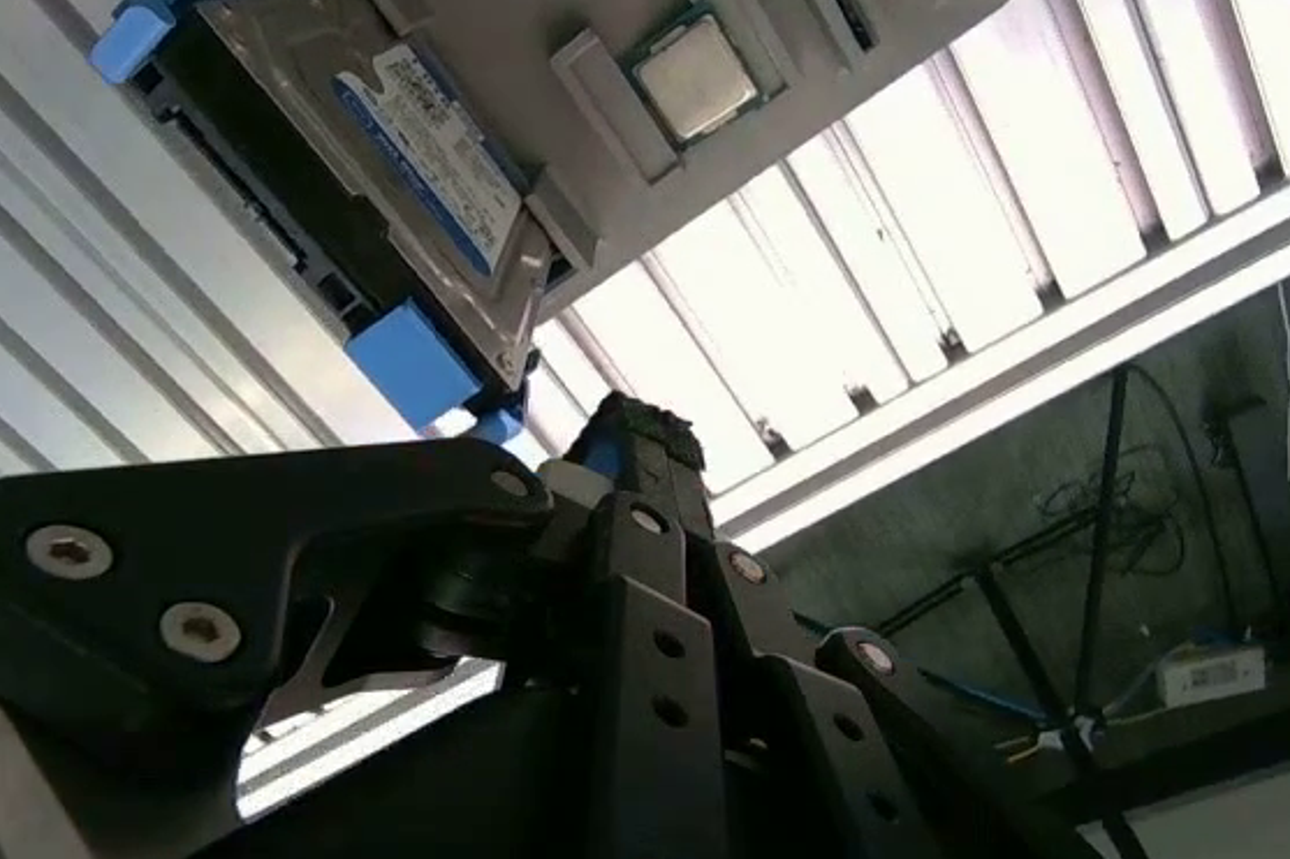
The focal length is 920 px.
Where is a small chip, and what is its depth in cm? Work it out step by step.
Pixel: (693, 79)
Opposite edges: (668, 37), (723, 120)
Span in pixels = √((723 - 668)² + (120 - 37)²) = 100 px
Real span ≈ 3.2 cm
Depth = focal length × real span / span in pixels = 920 × 3.2 / 100 = 29.4 cm
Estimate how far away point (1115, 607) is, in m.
1.44
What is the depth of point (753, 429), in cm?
39.2
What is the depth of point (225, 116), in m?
0.19
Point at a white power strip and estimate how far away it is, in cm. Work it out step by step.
Pixel: (1193, 677)
Opposite edges: (1158, 679), (1264, 672)
Span in pixels = √((1264 - 1158)² + (679 - 672)²) = 106 px
Real span ≈ 16.5 cm
Depth = focal length × real span / span in pixels = 920 × 16.5 / 106 = 143.2 cm
